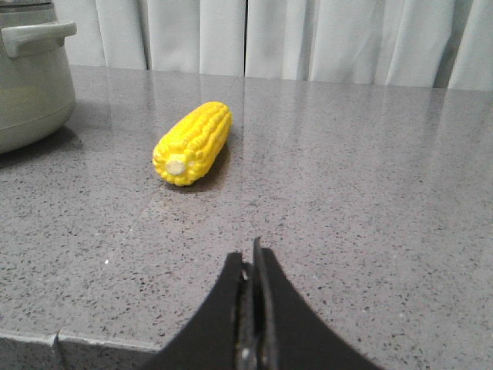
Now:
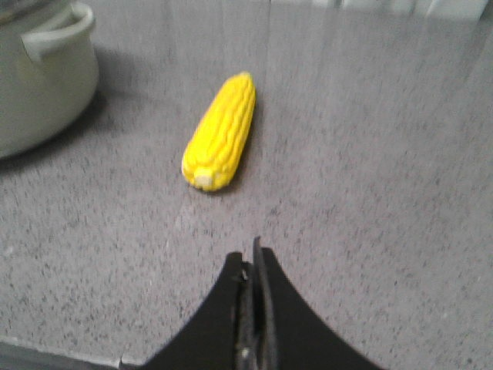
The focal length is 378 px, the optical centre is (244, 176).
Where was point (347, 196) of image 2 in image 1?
[329, 192]
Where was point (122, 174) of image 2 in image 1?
[88, 178]
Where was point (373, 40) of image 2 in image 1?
[339, 98]
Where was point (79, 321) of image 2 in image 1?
[11, 298]
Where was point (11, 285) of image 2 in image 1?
out of view
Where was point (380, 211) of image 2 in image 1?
[366, 202]
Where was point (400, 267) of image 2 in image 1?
[397, 244]
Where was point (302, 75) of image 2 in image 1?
[276, 116]
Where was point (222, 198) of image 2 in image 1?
[196, 194]
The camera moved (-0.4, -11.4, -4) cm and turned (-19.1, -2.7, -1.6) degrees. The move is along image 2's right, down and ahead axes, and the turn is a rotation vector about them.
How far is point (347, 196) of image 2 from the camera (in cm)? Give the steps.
Match in image 1: (329, 192)
Lens distortion: small
With the camera's turn undone = (329, 192) rotated by (19.1, 2.7, 1.6) degrees = (353, 65)
Shift in y = 65 - 196 = -131 px
Pixels from centre = 65 - 176 = -111 px
Depth = (focal length · move down - pixels from centre · move ahead) / shift = (378 · (-11.4) - (-111) · (-4)) / (-131) = (-4309.2 - 444) / (-131) = -4753.2 / (-131) = 36.3 cm
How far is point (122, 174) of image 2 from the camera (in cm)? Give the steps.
Match in image 1: (88, 178)
Lens distortion: small
With the camera's turn undone = (88, 178) rotated by (19.1, 2.7, 1.6) degrees = (102, 44)
Shift in y = 44 - 174 = -130 px
Pixels from centre = 44 - 176 = -132 px
Depth = (focal length · move down - pixels from centre · move ahead) / shift = (378 · (-11.4) - (-132) · (-4)) / (-130) = (-4309.2 - 528) / (-130) = -4837.2 / (-130) = 37.2 cm
